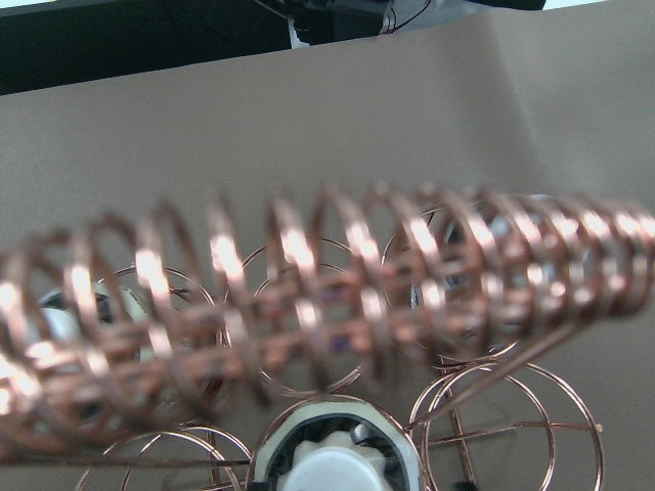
(1) Along the viewing direction, how far away is the spot at (x=550, y=29) in mm? No need to be exact.
Solution: 453 millimeters
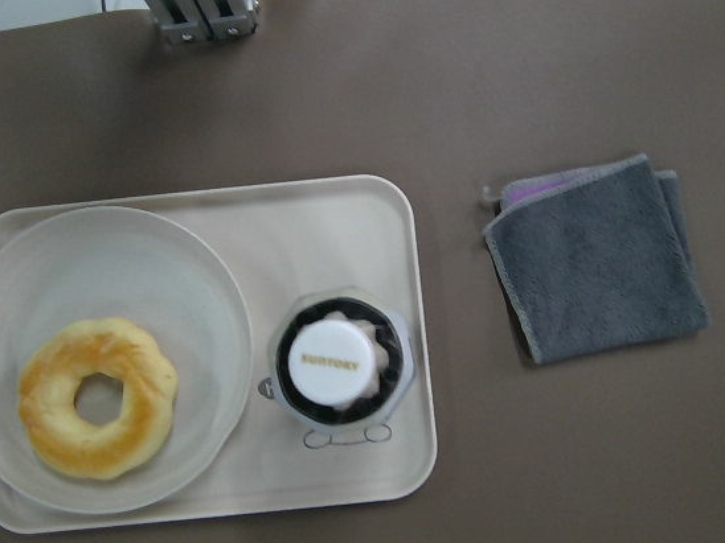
(2) Along the viewing direction, how far away is the spot at (x=488, y=336) in mm? No need to be exact.
Solution: 423 millimeters
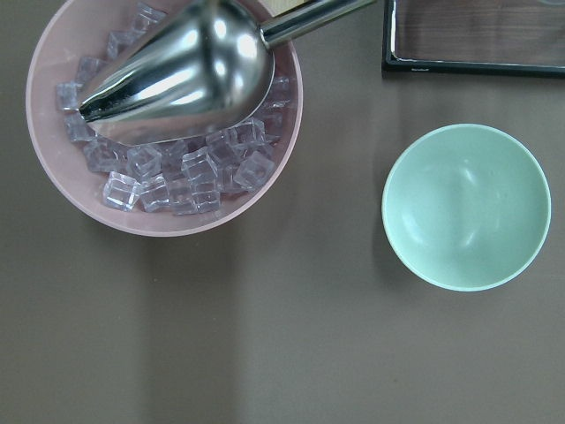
(3) Along the viewing direction, how far away is the spot at (x=529, y=286) in mm? No need to be exact.
Solution: 384 millimeters
